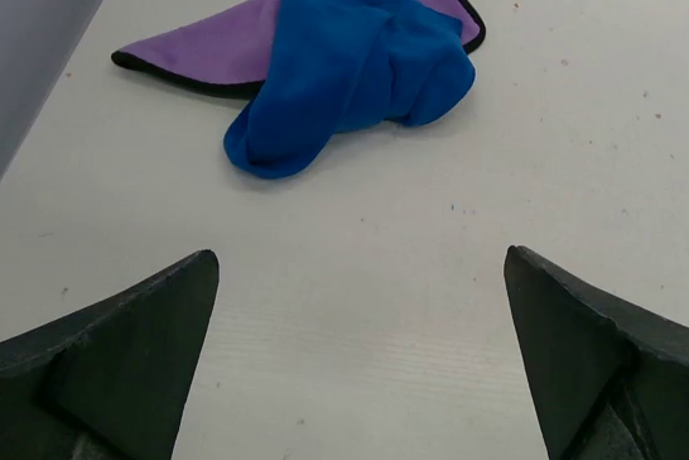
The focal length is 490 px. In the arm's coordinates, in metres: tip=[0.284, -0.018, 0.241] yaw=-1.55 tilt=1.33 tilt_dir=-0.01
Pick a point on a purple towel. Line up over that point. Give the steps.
Purple towel: at (217, 56)
Spot straight below the gripper: (336, 359)
Offset right in the image ≈ -0.118 m
Offset up in the image ≈ 0.252 m
Image right, in the arm's axes = (cos(yaw), sin(yaw)) = (cos(-1.55), sin(-1.55)) = (0.021, -1.000)
Image up, in the arm's axes = (-sin(yaw), cos(yaw)) = (1.000, 0.021)
Move = offset right · image right + offset up · image up = -0.118 · (0.021, -1.000) + 0.252 · (1.000, 0.021) = (0.250, 0.123) m
Goal = tip + move = (0.284, -0.018) + (0.250, 0.123) = (0.534, 0.105) m
Length of the move = √(0.250² + 0.123²) = 0.279 m
Lined up before moving (within 0.02 m)? 0.279 ≥ 0.02, so no
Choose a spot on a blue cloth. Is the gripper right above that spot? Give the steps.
Blue cloth: at (360, 61)
Spot straight below the gripper: (336, 359)
Offset right in the image ≈ 0.006 m
Offset up in the image ≈ 0.207 m
Image right, in the arm's axes = (cos(yaw), sin(yaw)) = (cos(-1.55), sin(-1.55)) = (0.021, -1.000)
Image up, in the arm's axes = (-sin(yaw), cos(yaw)) = (1.000, 0.021)
Move = offset right · image right + offset up · image up = 0.006 · (0.021, -1.000) + 0.207 · (1.000, 0.021) = (0.207, -0.002) m
Goal = tip + move = (0.284, -0.018) + (0.207, -0.002) = (0.491, -0.020) m
Length of the move = √(0.207² + (-0.002)²) = 0.207 m
Lined up (within 0.02 m)? 0.207 ≥ 0.02, so no
